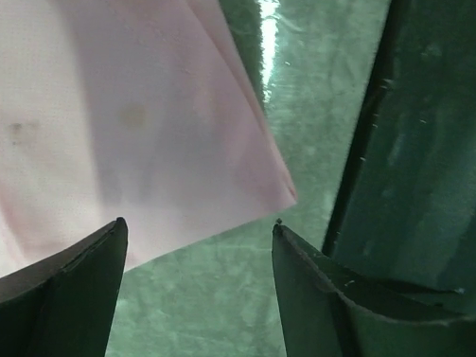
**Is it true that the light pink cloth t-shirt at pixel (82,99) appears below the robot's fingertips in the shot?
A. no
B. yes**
A

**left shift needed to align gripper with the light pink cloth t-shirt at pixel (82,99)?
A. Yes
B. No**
A

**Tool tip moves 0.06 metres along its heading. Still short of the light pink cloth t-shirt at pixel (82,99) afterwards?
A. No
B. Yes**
A

